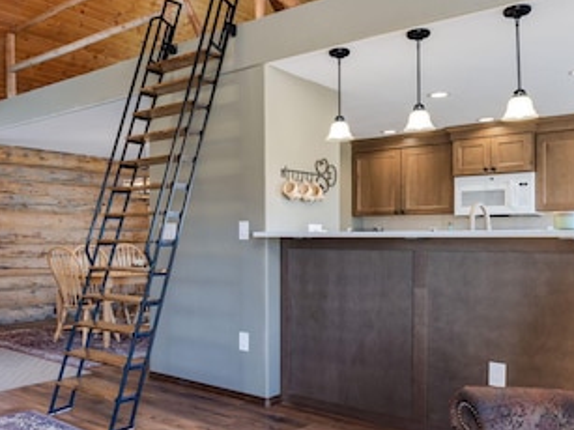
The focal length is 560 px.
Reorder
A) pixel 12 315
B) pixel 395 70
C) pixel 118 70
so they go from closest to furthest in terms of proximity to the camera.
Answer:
pixel 395 70 < pixel 118 70 < pixel 12 315

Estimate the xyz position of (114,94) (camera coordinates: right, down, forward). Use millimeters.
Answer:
(-1468, -1014, 4729)

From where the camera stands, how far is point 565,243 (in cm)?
288

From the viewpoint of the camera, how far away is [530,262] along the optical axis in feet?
9.69

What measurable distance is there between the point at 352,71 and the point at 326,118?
52 cm

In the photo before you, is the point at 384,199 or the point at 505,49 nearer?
the point at 505,49

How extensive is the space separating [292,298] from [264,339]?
0.33 meters

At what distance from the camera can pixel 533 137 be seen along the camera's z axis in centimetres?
574

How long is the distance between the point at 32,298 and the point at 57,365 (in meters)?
3.18

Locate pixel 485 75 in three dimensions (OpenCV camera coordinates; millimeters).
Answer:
(1381, -971, 4178)

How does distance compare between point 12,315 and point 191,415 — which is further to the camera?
point 12,315

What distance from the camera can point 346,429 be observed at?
127 inches

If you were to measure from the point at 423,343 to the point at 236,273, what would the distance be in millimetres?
1333

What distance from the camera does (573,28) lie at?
10.8ft

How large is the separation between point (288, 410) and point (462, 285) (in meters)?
1.35

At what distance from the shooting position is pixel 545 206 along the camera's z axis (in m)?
5.68

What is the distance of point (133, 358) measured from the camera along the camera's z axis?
3273 millimetres

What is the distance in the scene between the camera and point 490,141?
5913 millimetres

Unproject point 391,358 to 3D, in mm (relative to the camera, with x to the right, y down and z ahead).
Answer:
(602, 842, 3312)

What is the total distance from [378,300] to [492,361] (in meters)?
0.70

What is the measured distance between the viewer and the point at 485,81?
4.33 metres

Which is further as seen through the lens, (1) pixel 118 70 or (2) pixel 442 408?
(1) pixel 118 70

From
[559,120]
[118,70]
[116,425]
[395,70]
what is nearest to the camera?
[116,425]
